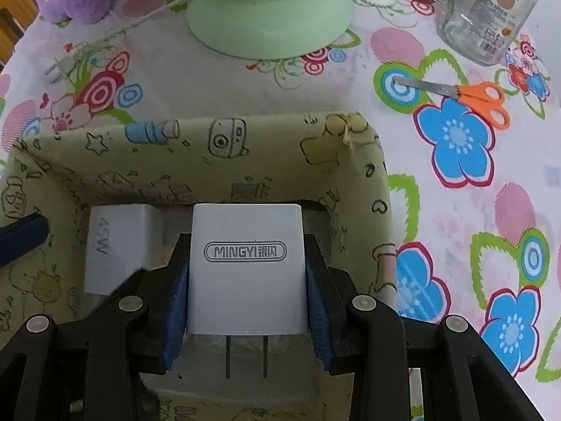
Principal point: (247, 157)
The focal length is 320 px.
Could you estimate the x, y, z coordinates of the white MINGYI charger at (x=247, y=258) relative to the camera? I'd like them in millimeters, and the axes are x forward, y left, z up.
(98, 0, -30)
